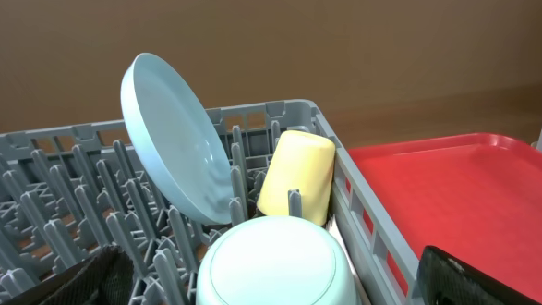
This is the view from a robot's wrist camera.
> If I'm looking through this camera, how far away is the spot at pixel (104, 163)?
Relative to the camera, the spot at pixel (104, 163) sits at a depth of 35.2 centimeters.
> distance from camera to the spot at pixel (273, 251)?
In camera coordinates, the spot at pixel (273, 251) has a depth of 20.9 centimeters.
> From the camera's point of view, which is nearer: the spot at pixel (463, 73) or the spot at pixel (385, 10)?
In this photo, of the spot at pixel (463, 73) and the spot at pixel (385, 10), the one closer to the camera is the spot at pixel (385, 10).
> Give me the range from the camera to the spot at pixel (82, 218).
Looking through the camera, the spot at pixel (82, 218) is about 37.9 centimeters away.
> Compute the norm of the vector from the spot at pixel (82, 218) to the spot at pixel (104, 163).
Measured point to point, the spot at pixel (82, 218) and the spot at pixel (104, 163) are 8.8 centimeters apart.
